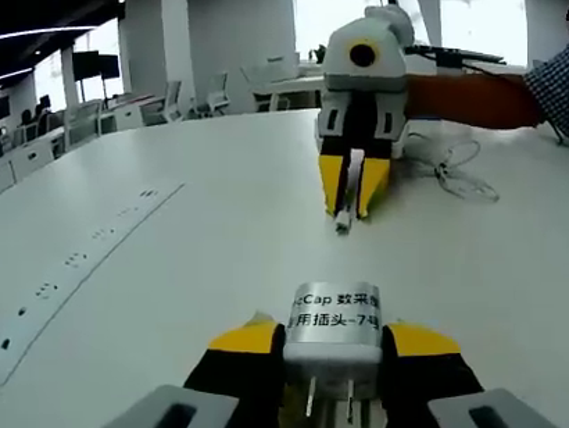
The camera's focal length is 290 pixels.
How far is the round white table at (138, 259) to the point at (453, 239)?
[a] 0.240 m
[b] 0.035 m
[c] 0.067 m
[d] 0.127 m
a
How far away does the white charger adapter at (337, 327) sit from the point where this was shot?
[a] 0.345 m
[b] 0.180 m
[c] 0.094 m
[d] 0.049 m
c
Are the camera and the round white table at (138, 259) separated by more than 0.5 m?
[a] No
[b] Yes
a
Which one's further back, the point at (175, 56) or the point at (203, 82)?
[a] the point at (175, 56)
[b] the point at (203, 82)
b
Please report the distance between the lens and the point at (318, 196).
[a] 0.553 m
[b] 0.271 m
b
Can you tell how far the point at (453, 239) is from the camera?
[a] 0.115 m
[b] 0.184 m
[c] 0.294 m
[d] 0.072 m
b
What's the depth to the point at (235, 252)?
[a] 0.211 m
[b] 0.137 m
a
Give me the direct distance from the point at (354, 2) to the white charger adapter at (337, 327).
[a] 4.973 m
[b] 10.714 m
a
